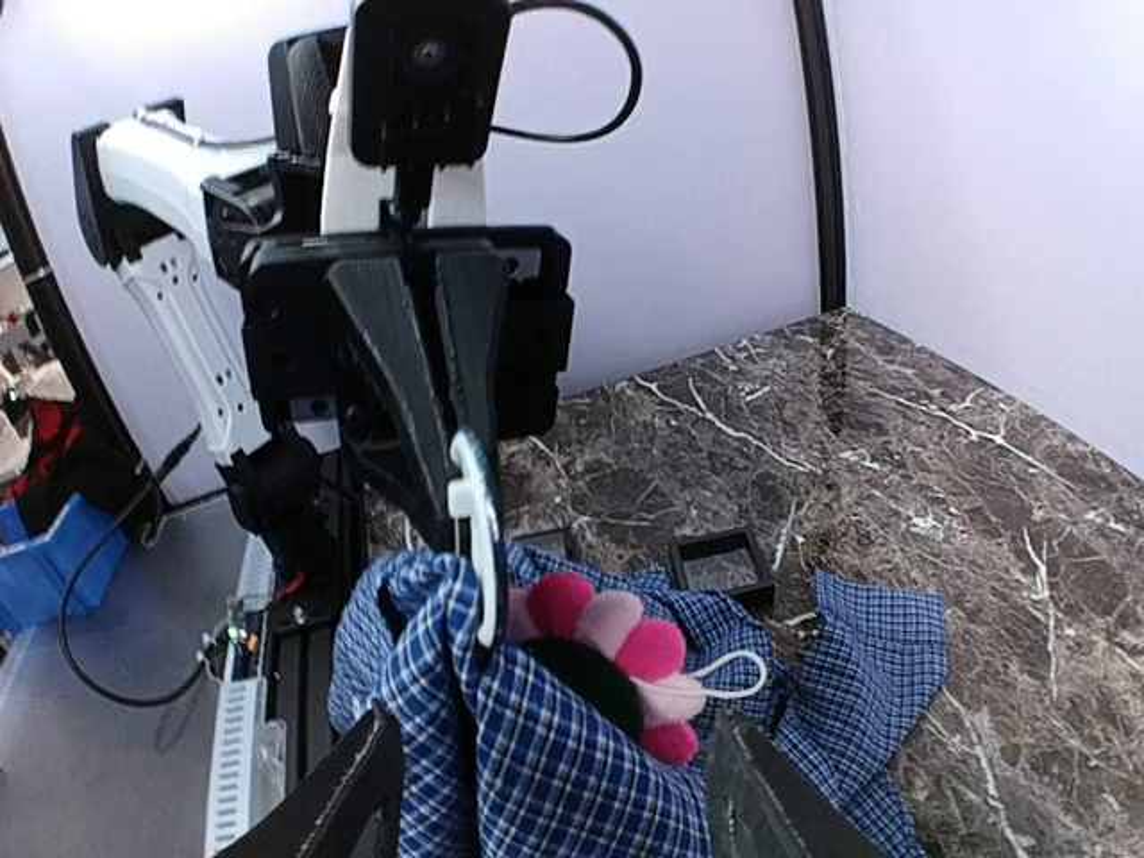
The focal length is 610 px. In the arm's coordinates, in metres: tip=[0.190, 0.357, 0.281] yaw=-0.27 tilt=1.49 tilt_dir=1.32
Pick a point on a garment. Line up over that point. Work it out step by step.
Garment: pixel (519, 769)
Going straight down, the gripper lands at: (578, 799)
Error right in the image ≈ -0.011 m
Error up in the image ≈ 0.004 m
Image right, in the arm's axes = (cos(yaw), sin(yaw)) = (cos(-0.27), sin(-0.27)) = (0.964, -0.267)
Image up, in the arm's axes = (-sin(yaw), cos(yaw)) = (0.267, 0.964)
Move = error right · image right + error up · image up = -0.011 · (0.964, -0.267) + 0.004 · (0.267, 0.964) = (-0.010, 0.007) m
Target = tip + move = (0.190, 0.357) + (-0.010, 0.007) = (0.180, 0.364) m
Distance to move = √((-0.010)² + 0.007²) = 0.012 m
Already lined up (within 0.02 m)? 0.012 < 0.02, so yes
